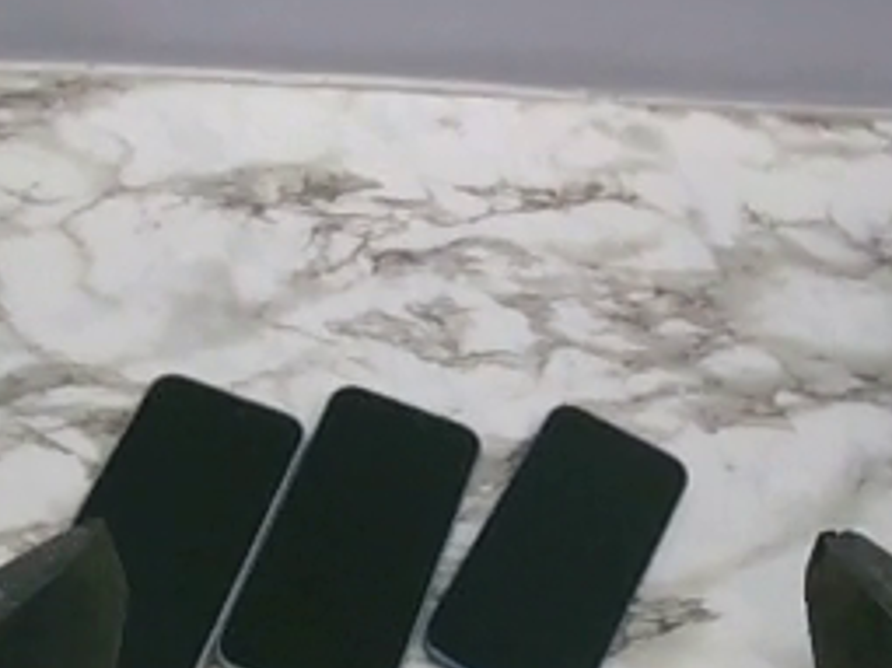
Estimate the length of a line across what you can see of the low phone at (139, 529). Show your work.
Physical size: about 6.9 cm
Endpoints: (84, 504), (240, 575)
Size in pixels = sqrt((240 - 84)^2 + (575 - 504)^2) = 171 px
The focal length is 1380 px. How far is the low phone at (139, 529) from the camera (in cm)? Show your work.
Distance from the camera = focal length * physical size / size in pixels = 1380 * 6.9 / 171 = 55.7 cm
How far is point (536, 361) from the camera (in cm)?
66.0
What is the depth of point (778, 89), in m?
0.83
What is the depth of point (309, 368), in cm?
62.4
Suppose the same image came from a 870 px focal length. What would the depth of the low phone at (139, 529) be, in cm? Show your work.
Distance from the camera = focal length * physical size / size in pixels = 870 * 6.9 / 171 = 35.1 cm
